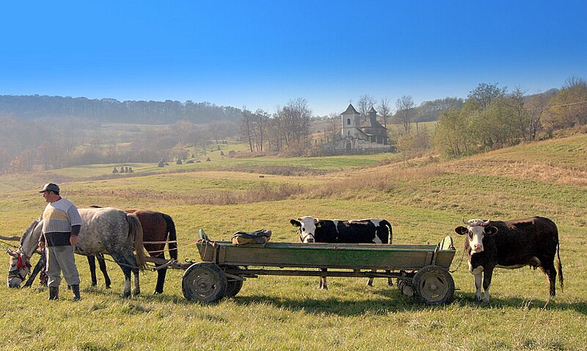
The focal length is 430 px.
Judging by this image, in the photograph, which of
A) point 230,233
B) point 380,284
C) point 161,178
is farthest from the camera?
point 161,178

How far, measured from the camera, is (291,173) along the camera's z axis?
58.8m

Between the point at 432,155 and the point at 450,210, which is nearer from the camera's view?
the point at 450,210

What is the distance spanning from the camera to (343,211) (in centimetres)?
2522

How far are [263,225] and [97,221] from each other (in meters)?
11.7

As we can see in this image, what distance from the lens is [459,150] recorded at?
60.6 m

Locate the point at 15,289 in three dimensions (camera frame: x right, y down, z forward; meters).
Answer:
(-5.69, 2.33, 8.71)

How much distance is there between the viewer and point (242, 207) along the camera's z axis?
25.9 metres

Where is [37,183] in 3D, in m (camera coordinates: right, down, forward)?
(-38.56, 1.16, 64.06)

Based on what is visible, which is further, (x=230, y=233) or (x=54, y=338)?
(x=230, y=233)

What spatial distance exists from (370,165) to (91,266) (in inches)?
2326

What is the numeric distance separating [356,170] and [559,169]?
92.6 ft

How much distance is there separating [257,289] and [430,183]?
27279 millimetres

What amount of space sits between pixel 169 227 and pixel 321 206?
17.5 m

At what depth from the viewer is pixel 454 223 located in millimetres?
22828

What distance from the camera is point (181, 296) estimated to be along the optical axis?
28.5ft

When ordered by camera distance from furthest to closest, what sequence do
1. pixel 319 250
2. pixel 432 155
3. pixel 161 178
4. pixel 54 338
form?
pixel 432 155 → pixel 161 178 → pixel 319 250 → pixel 54 338

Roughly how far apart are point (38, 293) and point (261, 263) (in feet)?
14.7

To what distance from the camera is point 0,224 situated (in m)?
22.4

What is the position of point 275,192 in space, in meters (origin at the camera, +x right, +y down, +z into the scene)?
(-1.41, 1.30, 33.47)

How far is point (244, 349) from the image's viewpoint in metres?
5.17

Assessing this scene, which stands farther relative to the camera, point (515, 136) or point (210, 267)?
point (515, 136)

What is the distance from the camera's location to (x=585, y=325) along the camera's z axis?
6.56 m
